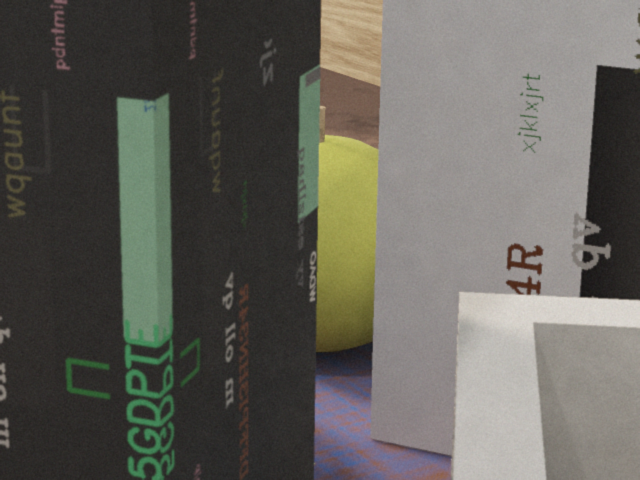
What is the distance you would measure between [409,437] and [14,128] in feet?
0.634

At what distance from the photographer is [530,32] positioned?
0.359 m

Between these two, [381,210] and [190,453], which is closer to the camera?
[190,453]

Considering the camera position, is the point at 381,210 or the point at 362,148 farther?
the point at 362,148

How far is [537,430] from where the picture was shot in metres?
0.247

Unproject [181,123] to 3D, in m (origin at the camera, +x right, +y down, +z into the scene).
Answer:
(-0.021, -0.018, 0.238)

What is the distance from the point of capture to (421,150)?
0.379 meters

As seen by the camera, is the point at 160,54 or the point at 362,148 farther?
the point at 362,148

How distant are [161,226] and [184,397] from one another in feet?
0.105

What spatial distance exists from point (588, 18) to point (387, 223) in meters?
0.072

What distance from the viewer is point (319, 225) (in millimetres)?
430

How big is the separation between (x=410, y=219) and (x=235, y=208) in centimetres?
12.7

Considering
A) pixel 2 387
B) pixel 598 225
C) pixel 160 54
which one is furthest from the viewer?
pixel 598 225

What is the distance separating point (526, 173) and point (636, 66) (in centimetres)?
3.7

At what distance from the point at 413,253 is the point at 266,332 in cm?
10.8

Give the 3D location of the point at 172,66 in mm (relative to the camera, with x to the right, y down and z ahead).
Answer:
(-22, -26, 232)

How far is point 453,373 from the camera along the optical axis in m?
0.393

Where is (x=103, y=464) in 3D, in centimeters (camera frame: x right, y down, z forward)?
(-3.4, 3.6, 25.1)

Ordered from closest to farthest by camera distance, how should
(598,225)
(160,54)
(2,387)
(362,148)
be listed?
(160,54) < (2,387) < (598,225) < (362,148)

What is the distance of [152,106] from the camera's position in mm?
228

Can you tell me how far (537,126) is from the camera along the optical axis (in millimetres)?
365

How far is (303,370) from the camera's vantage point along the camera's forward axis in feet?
1.013

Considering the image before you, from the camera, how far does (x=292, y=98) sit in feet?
0.929
